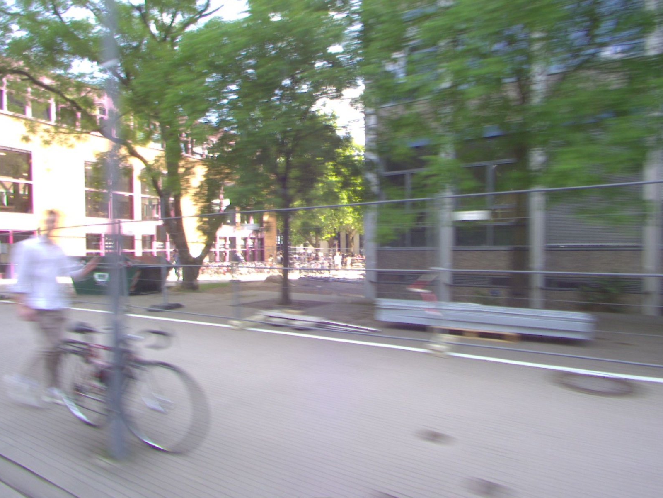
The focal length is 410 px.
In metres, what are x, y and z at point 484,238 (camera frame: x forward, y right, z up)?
(13.18, 4.88, 0.30)

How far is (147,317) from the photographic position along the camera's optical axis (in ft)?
27.1

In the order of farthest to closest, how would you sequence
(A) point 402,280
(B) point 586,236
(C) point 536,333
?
(A) point 402,280
(B) point 586,236
(C) point 536,333

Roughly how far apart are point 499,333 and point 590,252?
758cm

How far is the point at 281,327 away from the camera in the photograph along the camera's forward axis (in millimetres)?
7066

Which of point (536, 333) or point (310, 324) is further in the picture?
point (310, 324)

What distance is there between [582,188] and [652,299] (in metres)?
8.12

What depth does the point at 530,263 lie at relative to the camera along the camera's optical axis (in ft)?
24.4

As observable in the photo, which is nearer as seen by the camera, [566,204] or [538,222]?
[566,204]

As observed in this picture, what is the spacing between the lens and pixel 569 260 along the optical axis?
11940 millimetres

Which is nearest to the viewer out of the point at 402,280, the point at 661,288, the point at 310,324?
the point at 310,324

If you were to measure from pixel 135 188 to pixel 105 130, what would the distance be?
30.2 metres

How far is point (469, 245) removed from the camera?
13437 millimetres

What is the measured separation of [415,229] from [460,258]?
7.20 m

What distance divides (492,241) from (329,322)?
795cm

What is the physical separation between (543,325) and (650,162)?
2.33 m

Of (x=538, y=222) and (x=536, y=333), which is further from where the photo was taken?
(x=538, y=222)

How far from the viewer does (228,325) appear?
729 centimetres

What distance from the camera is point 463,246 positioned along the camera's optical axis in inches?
533

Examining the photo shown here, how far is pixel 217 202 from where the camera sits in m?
8.80

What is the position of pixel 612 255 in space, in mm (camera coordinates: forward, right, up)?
(11404, 7726, -185)

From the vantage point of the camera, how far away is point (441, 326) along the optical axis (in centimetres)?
638

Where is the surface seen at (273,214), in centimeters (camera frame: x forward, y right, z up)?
(703, -101, 57)
